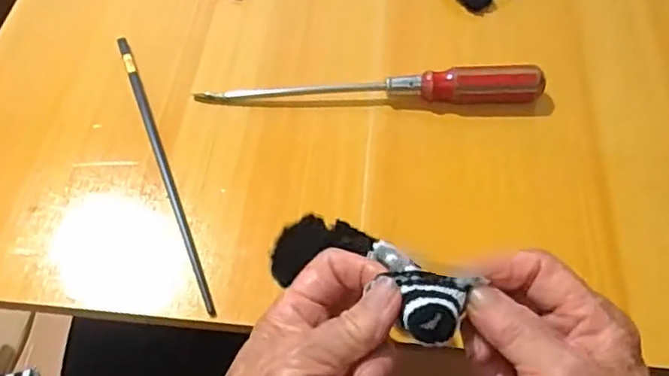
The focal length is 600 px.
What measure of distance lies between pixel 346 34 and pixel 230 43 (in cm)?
9.1

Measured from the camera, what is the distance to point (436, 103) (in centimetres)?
42.5

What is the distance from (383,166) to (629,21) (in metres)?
0.243

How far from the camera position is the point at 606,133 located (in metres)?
0.419

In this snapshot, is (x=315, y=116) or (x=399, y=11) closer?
(x=315, y=116)

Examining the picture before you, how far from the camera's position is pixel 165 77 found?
1.471ft

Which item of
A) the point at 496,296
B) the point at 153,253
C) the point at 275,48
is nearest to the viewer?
the point at 496,296

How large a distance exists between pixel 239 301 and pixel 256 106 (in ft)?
0.485

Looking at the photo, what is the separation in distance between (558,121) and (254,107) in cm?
21.6

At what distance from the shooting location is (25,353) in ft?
1.957

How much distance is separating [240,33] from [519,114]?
0.222 metres

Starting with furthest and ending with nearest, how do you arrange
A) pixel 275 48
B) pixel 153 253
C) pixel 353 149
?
pixel 275 48 > pixel 353 149 > pixel 153 253

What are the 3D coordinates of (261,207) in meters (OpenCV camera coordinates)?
(-0.047, 0.012, 0.388)

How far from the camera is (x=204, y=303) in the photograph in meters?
0.350

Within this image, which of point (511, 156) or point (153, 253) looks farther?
point (511, 156)

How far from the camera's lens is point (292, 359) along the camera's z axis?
0.821 ft

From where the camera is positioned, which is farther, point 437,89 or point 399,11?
point 399,11

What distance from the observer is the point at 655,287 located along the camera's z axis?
1.175 ft

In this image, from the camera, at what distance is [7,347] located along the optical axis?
0.592 metres

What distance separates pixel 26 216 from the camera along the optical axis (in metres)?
0.382

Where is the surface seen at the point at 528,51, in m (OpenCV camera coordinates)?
(0.149, -0.105, 0.463)

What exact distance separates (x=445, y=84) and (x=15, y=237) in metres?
0.296

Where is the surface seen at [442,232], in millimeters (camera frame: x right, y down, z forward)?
(68, 28, 377)
